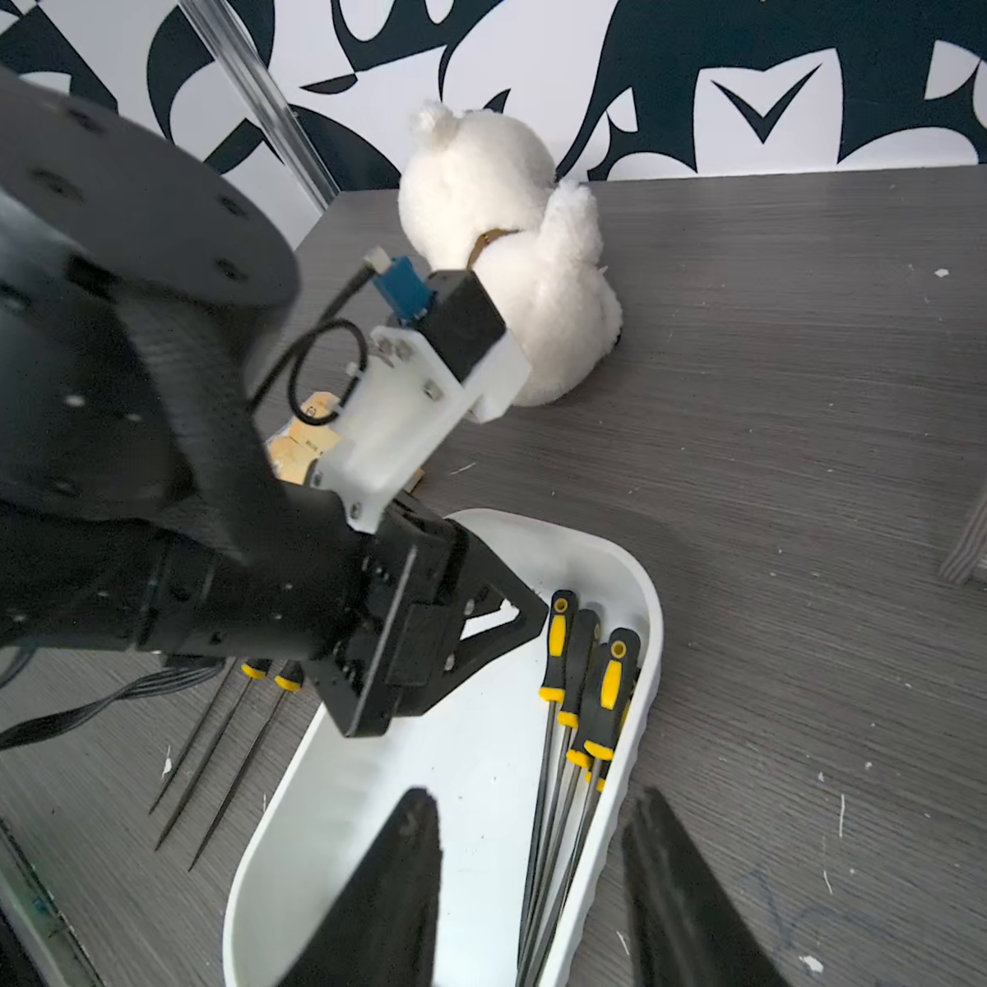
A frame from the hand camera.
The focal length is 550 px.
Is the black-and-yellow handle at pixel (x=556, y=649) less than 4.8 in from the gripper's fingertips?
Answer:
no
